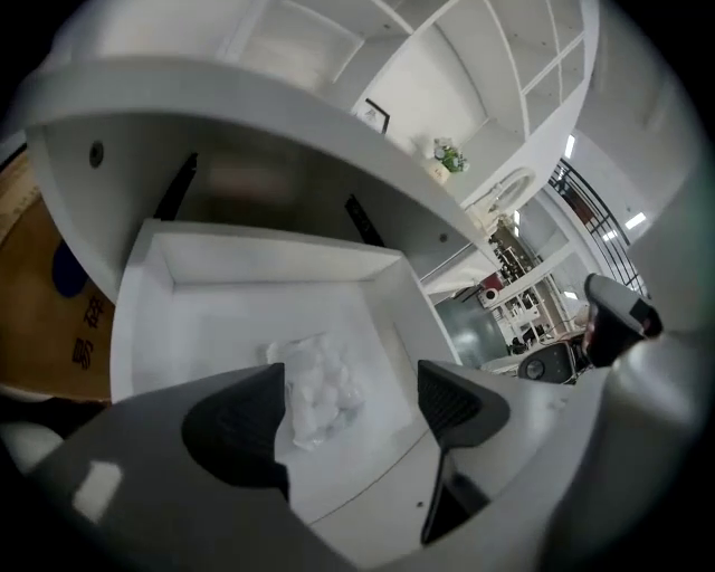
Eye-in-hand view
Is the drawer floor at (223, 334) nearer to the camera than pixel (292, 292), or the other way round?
The drawer floor at (223, 334).
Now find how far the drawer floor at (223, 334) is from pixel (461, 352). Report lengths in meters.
About 2.292 m.
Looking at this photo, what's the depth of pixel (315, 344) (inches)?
About 7.2 in.
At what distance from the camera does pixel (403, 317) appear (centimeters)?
About 28.2 cm.
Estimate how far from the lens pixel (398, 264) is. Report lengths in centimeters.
About 29.2 cm.
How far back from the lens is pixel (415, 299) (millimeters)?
About 266 mm.
